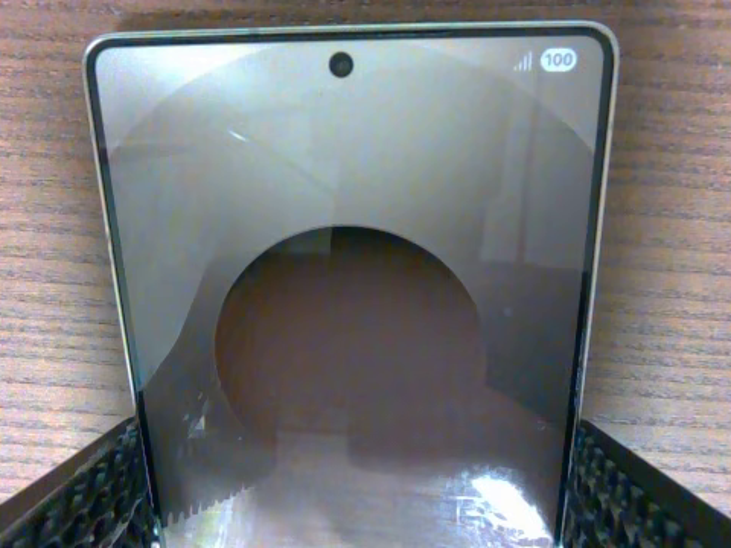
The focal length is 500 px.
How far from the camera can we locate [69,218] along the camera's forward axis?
87 millimetres

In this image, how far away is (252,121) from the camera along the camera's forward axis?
0.076 m

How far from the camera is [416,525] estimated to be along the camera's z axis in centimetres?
9.5

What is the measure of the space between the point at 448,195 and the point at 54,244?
0.230 feet

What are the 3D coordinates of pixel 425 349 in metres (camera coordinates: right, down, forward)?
(0.010, 0.013, 0.086)

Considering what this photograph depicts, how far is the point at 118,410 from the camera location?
3.82 inches

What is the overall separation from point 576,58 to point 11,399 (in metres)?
0.119

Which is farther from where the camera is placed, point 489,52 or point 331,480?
point 331,480

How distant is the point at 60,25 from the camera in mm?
79

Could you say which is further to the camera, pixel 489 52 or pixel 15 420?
pixel 15 420

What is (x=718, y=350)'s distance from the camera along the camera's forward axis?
9.0 cm

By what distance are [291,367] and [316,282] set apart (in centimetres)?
1.6

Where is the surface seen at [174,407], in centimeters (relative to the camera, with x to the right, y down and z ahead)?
(-3.5, 2.4, 9.0)

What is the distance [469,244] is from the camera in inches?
3.18

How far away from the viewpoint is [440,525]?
94 millimetres

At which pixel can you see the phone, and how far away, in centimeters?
(354, 229), 8.1 centimeters
